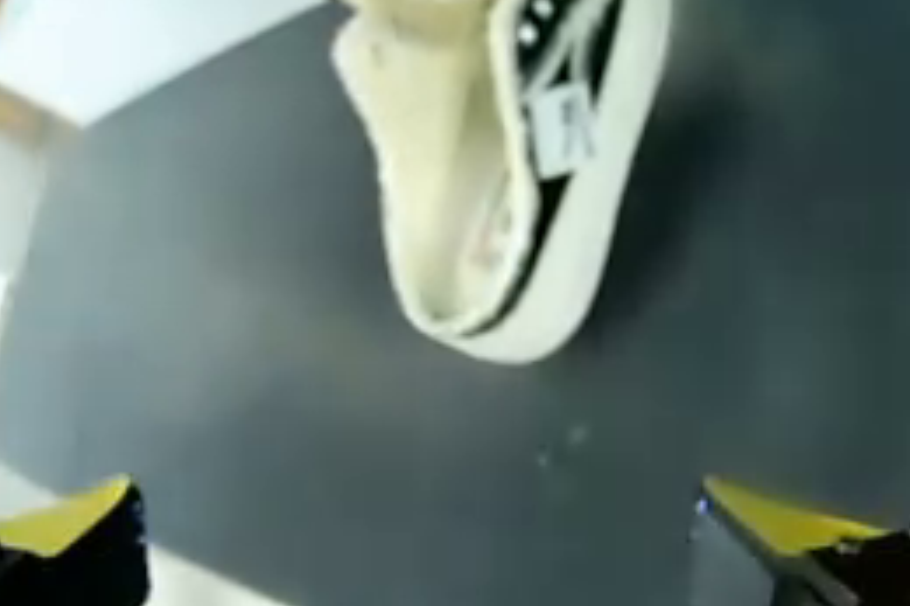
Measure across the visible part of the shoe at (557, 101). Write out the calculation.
Physical size ≈ 13.4 cm
Opposite edges: (373, 151), (664, 73)
Size in the image = √((664 − 373)² + (151 − 73)²) = 301 px
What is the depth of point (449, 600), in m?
0.302
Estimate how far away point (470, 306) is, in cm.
29.6
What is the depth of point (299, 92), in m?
0.505
